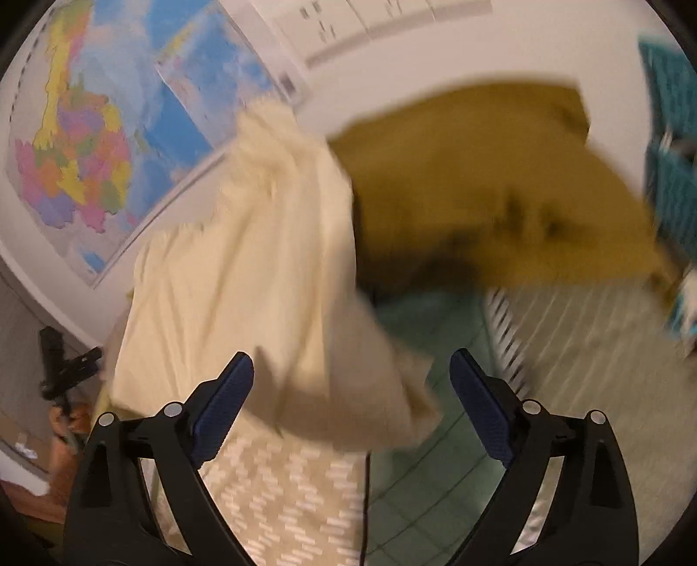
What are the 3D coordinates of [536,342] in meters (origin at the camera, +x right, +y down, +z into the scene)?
(0.105, 0.035, 0.123)

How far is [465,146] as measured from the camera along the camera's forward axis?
0.122 metres

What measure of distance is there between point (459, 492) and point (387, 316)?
0.448 feet

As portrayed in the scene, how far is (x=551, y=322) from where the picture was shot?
0.403 ft

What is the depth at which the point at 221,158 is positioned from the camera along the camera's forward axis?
0.363m

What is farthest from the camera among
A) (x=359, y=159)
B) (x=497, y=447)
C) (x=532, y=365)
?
(x=359, y=159)

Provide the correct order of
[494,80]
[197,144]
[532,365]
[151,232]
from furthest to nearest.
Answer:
[151,232] → [197,144] → [494,80] → [532,365]

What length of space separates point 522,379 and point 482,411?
65 millimetres

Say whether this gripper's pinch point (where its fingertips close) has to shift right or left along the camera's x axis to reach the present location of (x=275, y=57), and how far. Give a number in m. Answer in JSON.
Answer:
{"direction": "left", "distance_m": 0.094}

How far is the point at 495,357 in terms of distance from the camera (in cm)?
13.8

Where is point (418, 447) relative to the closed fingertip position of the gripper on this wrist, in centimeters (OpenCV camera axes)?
(3.8, 6.0, 0.1)

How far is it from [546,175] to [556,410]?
4.73 inches

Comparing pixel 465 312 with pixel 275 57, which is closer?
pixel 465 312

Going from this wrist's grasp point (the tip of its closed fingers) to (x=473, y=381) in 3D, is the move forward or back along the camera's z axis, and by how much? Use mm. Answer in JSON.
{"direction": "back", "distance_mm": 45}

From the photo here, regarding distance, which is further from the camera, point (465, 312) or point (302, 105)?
point (302, 105)

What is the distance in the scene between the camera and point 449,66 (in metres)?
0.234

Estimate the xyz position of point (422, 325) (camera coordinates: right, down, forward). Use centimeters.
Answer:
(5.1, 3.1, 18.4)

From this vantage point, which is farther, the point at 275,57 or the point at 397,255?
the point at 275,57

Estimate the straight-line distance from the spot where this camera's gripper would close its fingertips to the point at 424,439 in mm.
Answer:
67

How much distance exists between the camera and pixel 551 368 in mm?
109

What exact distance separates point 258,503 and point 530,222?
10.34 inches

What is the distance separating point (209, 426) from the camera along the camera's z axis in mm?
66

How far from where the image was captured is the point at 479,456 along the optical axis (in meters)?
0.109

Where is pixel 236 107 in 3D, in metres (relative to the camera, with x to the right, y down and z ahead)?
(-0.153, -0.234, 0.282)

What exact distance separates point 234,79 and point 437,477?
44.1 cm

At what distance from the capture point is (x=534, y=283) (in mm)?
134

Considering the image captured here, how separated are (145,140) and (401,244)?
1.454 feet
